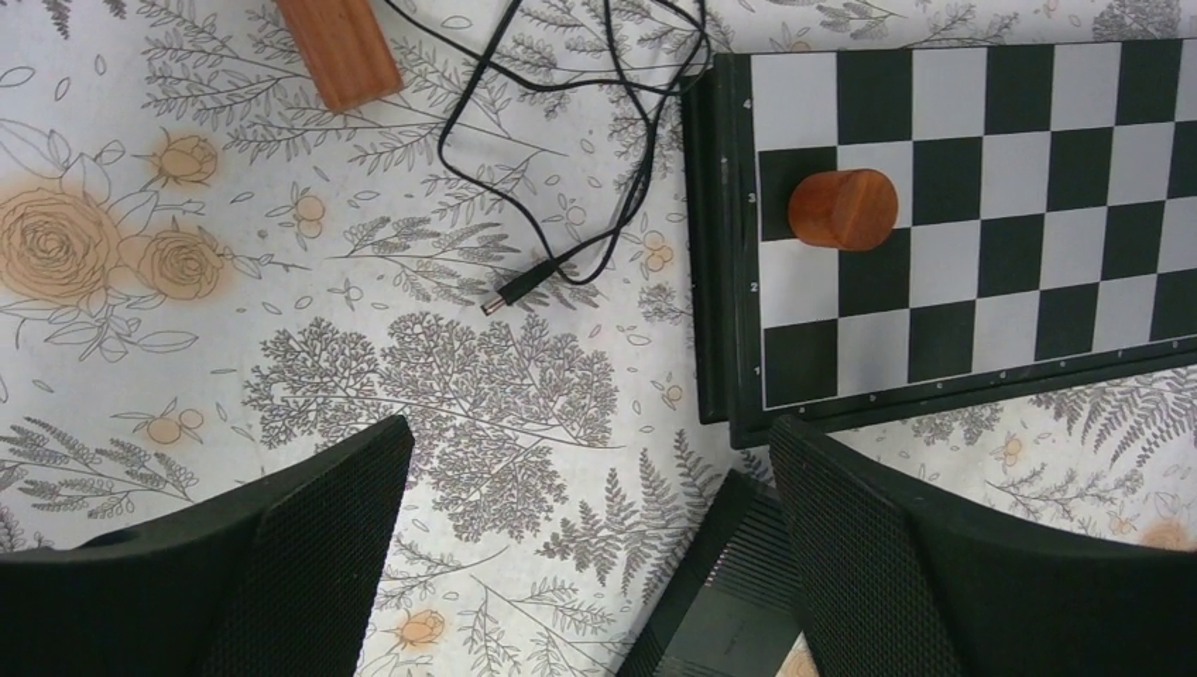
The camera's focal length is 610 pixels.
[request] Is the right half of the image free of the wooden cylinder near <841, 200>?
[reply] no
[request] If this image were projected onto a thin translucent screen, which side of the wooden block near <359, 43> would the wooden cylinder near <841, 200> seem to be on, right or left, to someone standing behind the screen?
[reply] left
